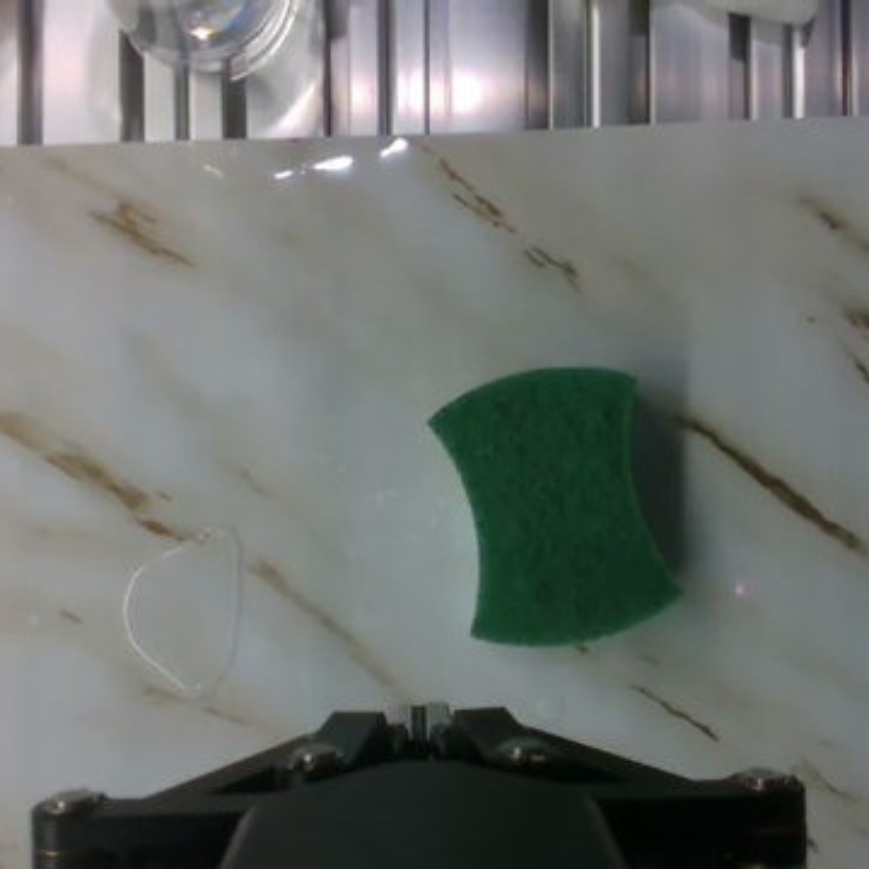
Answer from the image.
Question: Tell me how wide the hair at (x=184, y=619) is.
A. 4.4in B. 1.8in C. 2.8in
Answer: B

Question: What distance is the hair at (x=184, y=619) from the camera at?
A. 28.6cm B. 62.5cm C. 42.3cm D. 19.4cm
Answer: C

